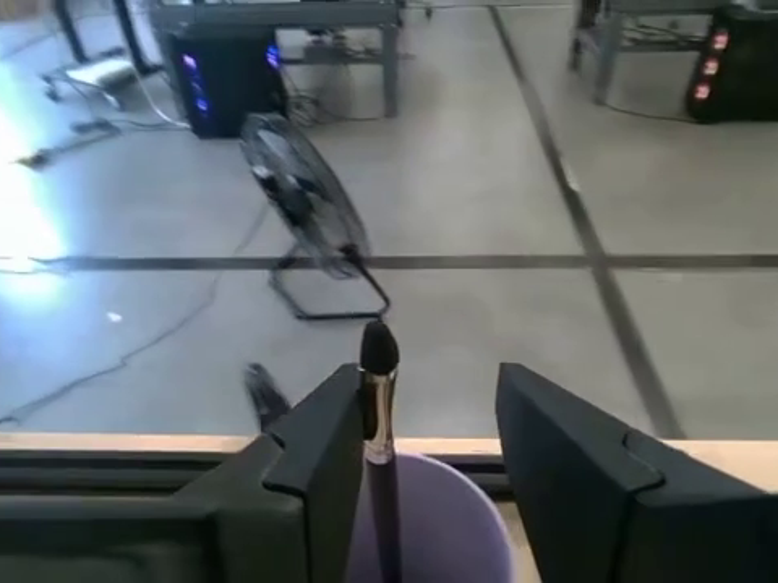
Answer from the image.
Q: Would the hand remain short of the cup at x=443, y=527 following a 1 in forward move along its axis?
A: Yes
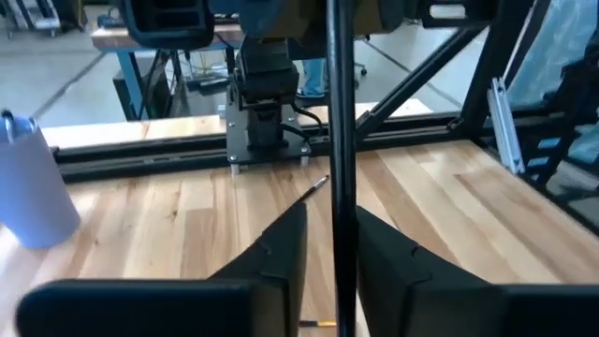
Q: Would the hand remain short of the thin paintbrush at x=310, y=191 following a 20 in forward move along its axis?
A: No
